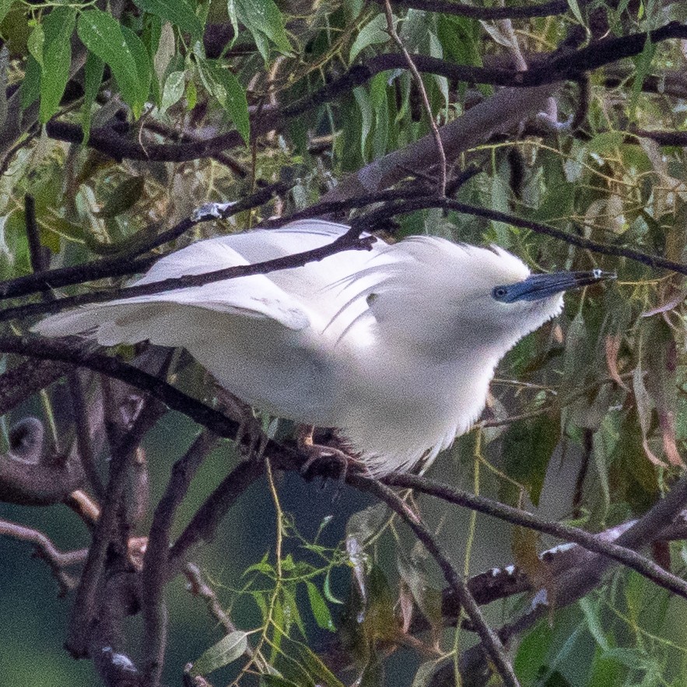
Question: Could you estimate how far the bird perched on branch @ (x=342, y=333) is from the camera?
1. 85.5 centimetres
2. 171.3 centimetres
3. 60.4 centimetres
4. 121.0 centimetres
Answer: 4

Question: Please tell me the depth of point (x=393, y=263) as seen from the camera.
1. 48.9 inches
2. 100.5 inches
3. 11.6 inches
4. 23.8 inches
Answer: 1

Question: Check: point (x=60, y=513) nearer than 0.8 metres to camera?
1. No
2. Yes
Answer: 1

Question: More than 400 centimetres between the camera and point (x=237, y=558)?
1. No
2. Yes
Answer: 1

